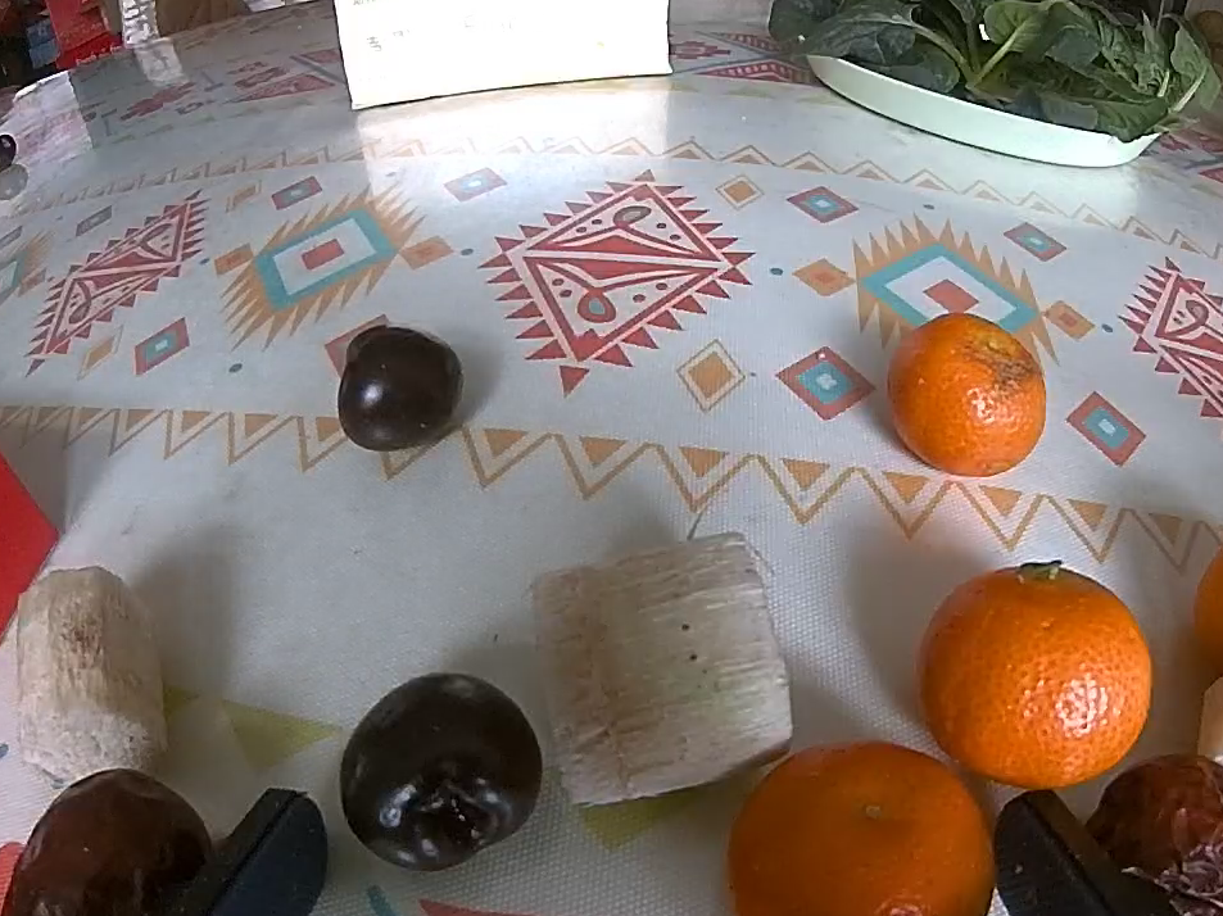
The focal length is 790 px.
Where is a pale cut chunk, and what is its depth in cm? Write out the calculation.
Location: (662, 654)
Edge pixels: (634, 556), (686, 786)
Size in the image = √((686 - 634)² + (786 - 556)²) = 236 px
Physical size ≈ 3.1 cm
Depth = focal length · physical size / size in the image = 790 · 3.1 / 236 = 10.4 cm
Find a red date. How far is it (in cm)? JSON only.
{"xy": [1182, 822], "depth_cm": 8.8}
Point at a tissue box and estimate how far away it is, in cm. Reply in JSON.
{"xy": [590, 18], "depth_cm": 26.4}
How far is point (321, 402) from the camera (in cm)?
17.0
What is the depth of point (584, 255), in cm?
20.4
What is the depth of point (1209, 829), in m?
0.086
